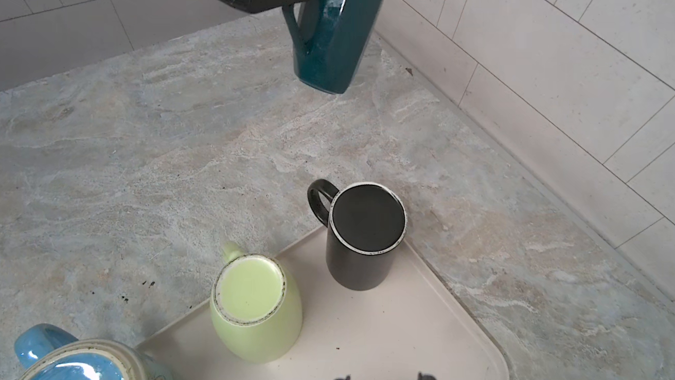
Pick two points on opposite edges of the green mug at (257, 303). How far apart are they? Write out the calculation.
Physical size ≈ 9.1 cm
Edges: (244, 359), (269, 258)
Size in pixels = √((269 - 244)² + (359 - 258)²) = 104 px
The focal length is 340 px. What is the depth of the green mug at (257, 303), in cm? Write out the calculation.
Distance = focal length · physical size / size in pixels = 340 · 9.1 / 104 = 29.8 cm
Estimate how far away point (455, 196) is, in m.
0.505
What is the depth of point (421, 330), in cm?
39.7
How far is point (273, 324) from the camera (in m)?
0.293
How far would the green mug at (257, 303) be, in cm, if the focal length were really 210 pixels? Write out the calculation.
Distance = focal length · physical size / size in pixels = 210 · 9.1 / 104 = 18.4 cm
